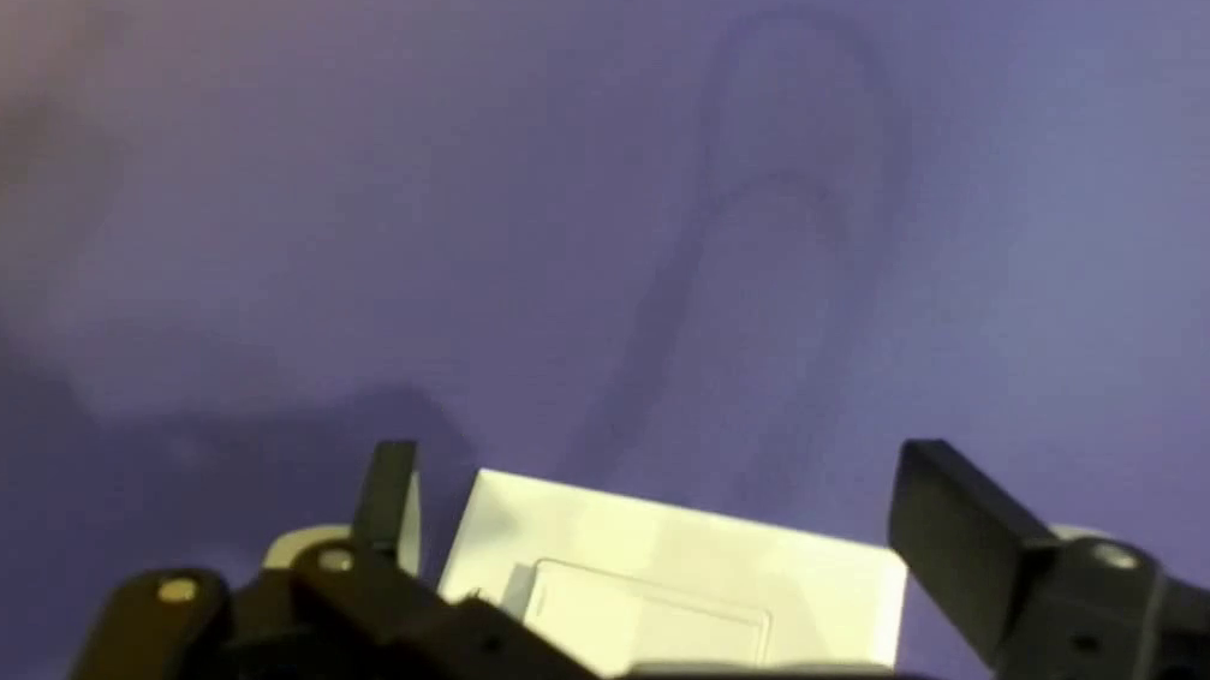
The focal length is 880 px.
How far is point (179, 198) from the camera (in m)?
0.403
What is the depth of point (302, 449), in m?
0.308
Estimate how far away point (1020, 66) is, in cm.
27.7
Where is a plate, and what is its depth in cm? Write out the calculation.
Location: (681, 528)
Endpoints: (450, 554), (898, 641)
Size in pixels = √((898 − 450)² + (641 − 554)²) = 456 px
Real size ≈ 12.1 cm
Depth = focal length × real size / size in pixels = 880 × 12.1 / 456 = 23.4 cm
